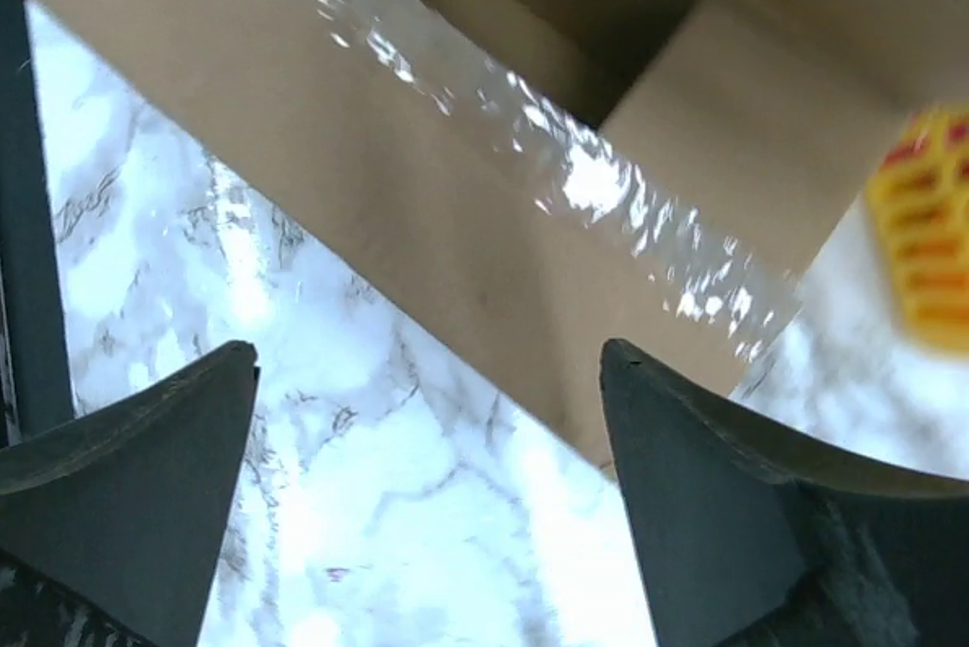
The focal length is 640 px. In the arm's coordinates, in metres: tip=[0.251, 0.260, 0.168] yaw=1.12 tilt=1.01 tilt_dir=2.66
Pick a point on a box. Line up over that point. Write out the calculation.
Box: pixel (743, 98)
Going straight down, the gripper lands at: (424, 359)
Error right in the image ≈ 0.105 m
Error up in the image ≈ 0.082 m
Image right, in the arm's axes = (cos(yaw), sin(yaw)) = (cos(1.12), sin(1.12)) = (0.436, 0.900)
Image up, in the arm's axes = (-sin(yaw), cos(yaw)) = (-0.900, 0.436)
Move = error right × image right + error up × image up = 0.105 × (0.436, 0.900) + 0.082 × (-0.900, 0.436) = (-0.028, 0.130) m
Target = tip + move = (0.251, 0.260) + (-0.028, 0.130) = (0.223, 0.390) m
Length of the move = √((-0.028)² + 0.130²) = 0.133 m
Lined up to begin with (within 0.02 m)? 0.133 ≥ 0.02, so no
